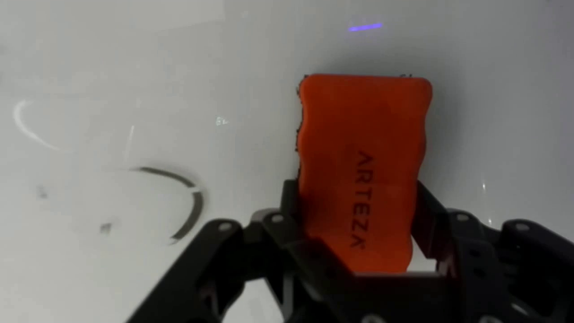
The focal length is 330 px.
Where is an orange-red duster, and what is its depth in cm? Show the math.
Location: (361, 172)
Endpoints: (299, 171), (417, 176)
Apparent size = √((417 − 299)² + (176 − 171)²) = 118 px
Real size ≈ 5.0 cm
Distance = focal length × real size ÷ apparent size = 330 × 5.0 ÷ 118 = 14.0 cm
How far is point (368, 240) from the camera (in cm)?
14.6
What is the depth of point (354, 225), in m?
0.14
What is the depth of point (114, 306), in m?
0.17
